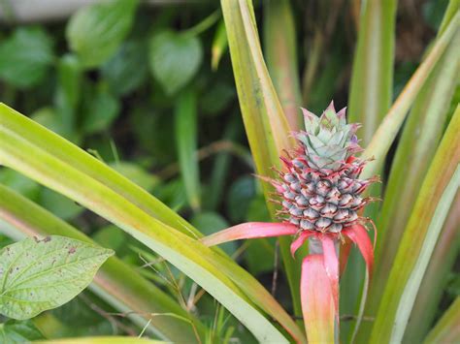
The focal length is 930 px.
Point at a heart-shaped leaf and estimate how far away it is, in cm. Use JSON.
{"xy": [174, 59], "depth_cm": 119.4}
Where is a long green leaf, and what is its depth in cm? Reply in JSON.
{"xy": [188, 145], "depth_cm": 126.2}
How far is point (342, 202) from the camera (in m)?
0.765
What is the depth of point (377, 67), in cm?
95.4
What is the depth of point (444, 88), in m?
0.888
